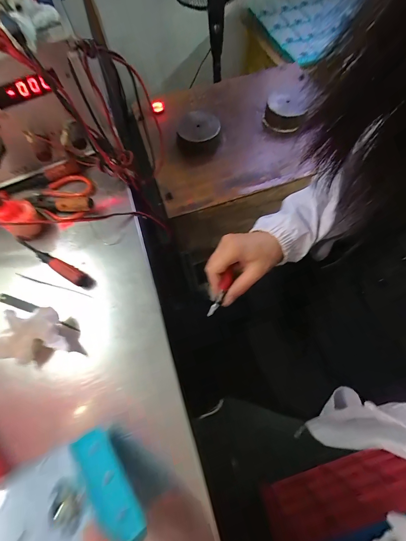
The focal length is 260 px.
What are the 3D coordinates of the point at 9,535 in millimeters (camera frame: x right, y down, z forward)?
(-139, 190, 185)

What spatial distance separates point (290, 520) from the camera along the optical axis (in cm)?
67.0

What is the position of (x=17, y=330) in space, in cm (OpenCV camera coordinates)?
(-19.5, 6.3, 27.2)

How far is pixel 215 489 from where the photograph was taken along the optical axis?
0.815 metres

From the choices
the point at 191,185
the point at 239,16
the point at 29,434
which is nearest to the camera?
the point at 29,434

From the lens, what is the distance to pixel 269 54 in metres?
1.285

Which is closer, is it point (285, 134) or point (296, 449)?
point (285, 134)

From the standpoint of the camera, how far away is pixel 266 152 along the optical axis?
55.6 cm

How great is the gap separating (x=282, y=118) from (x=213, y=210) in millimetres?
263

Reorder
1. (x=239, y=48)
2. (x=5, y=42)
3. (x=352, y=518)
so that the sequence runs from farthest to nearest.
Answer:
(x=239, y=48), (x=352, y=518), (x=5, y=42)

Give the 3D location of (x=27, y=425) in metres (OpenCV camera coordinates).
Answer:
(-0.201, 0.177, 0.296)

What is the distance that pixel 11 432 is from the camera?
288 millimetres

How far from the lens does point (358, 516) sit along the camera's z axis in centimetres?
61.8

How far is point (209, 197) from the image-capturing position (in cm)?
51.9

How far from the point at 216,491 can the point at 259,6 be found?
5.915ft

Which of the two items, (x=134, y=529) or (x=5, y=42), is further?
(x=5, y=42)

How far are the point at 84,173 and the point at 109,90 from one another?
0.260 metres

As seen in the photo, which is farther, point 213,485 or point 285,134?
point 213,485

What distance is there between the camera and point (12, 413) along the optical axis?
0.298 meters

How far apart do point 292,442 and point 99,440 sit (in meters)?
0.887

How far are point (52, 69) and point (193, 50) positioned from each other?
1291 millimetres

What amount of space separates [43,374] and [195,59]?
1597 millimetres

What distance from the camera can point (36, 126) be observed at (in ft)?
1.134
